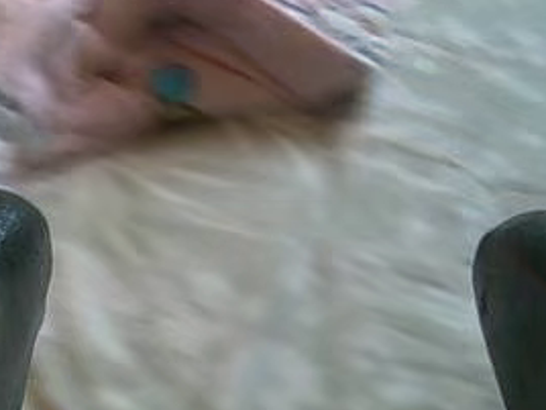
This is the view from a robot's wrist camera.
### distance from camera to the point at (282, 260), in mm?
571 millimeters

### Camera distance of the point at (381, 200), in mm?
648 millimeters

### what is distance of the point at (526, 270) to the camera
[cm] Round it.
9 centimeters

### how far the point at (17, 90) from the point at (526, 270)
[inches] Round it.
20 inches

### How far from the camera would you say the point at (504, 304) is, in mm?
98 millimeters

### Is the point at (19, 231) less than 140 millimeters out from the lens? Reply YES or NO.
YES

